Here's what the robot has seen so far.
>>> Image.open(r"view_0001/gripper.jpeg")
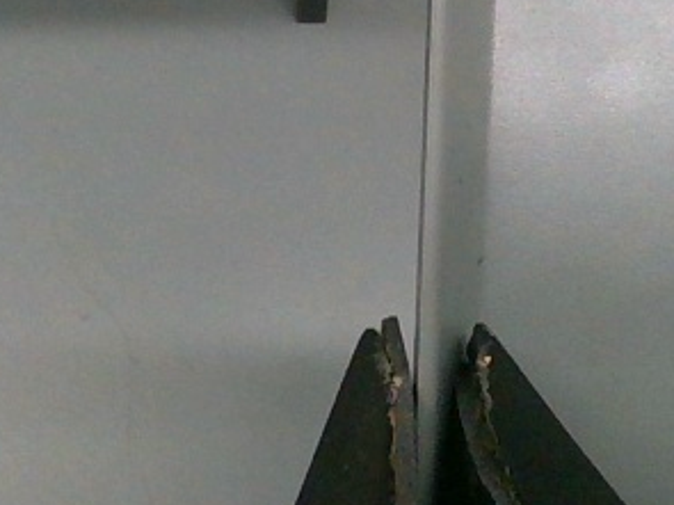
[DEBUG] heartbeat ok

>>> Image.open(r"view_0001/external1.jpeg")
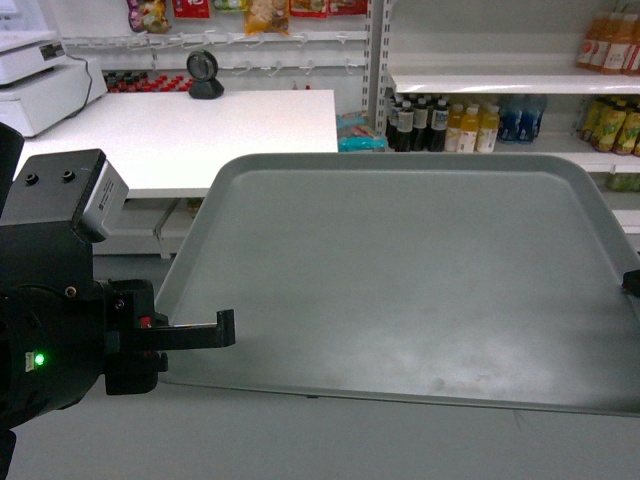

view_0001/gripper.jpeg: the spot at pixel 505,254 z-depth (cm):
10.7
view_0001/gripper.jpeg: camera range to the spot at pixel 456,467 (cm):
9.1
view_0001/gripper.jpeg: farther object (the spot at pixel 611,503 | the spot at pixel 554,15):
spot at pixel 554,15
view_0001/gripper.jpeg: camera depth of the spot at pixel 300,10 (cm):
104.0
